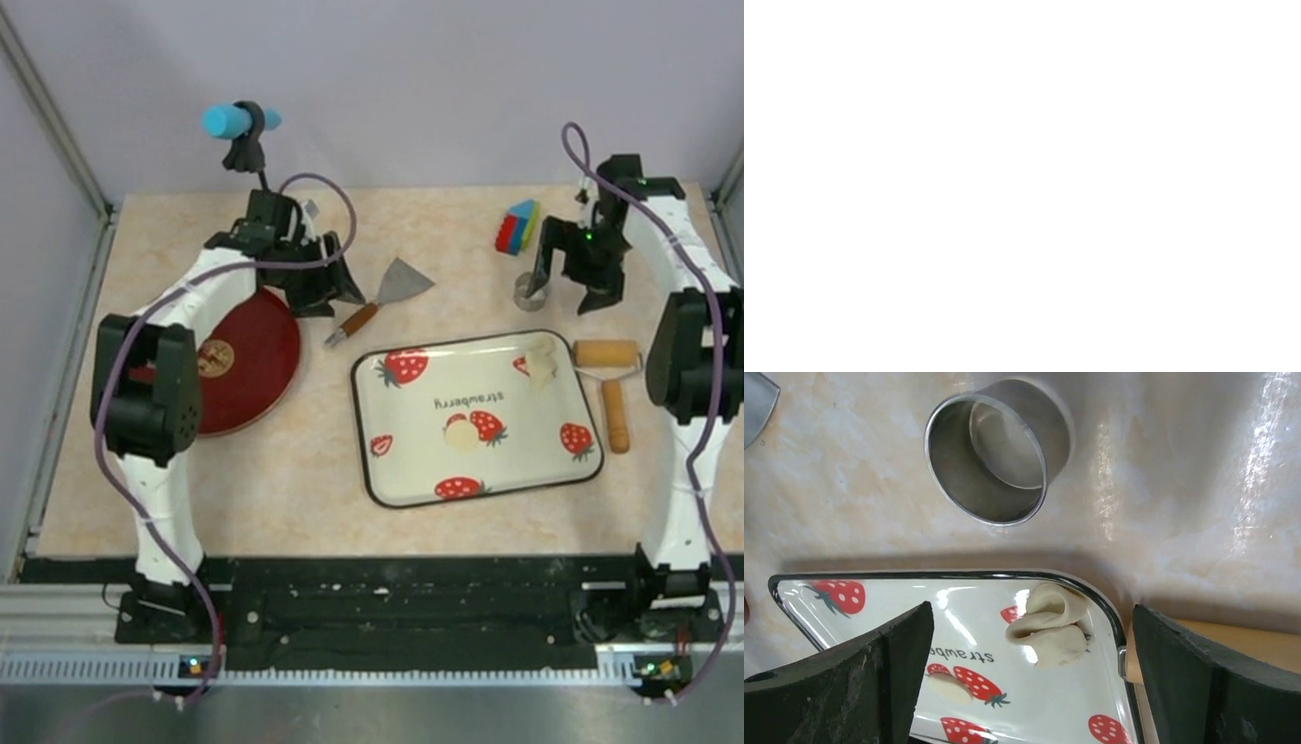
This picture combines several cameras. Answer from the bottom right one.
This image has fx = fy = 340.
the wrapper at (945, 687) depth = 35.9 cm
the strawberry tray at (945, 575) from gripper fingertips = 10.6 cm
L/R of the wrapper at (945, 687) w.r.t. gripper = left
